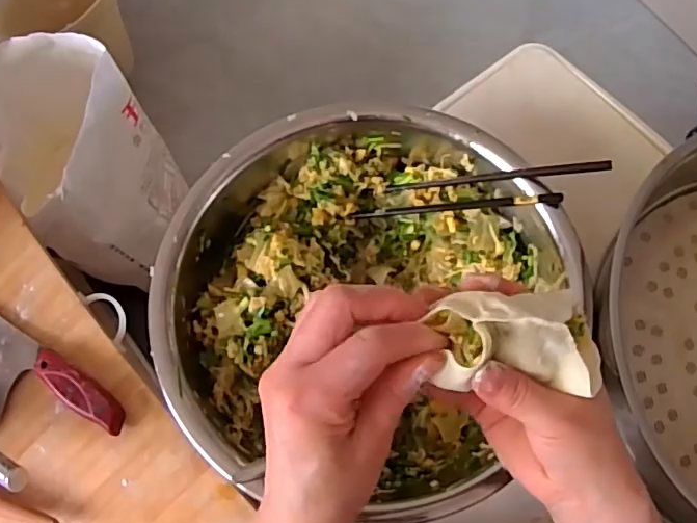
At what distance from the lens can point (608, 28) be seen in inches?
47.44

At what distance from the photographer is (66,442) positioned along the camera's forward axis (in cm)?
51.1

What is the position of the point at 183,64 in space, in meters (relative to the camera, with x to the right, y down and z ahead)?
(-0.343, -0.404, 1.249)

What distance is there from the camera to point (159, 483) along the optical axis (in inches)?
19.34

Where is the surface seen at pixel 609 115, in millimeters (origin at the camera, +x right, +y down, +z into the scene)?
(275, -155, 627)

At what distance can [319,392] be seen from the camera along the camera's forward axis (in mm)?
281

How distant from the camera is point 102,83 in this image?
0.67m

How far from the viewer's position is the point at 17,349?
0.54 m

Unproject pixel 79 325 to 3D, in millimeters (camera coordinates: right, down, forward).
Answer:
(-247, 58, 549)

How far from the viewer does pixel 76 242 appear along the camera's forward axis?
0.76 meters

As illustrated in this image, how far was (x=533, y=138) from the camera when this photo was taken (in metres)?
0.62

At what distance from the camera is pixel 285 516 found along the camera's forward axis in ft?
0.96
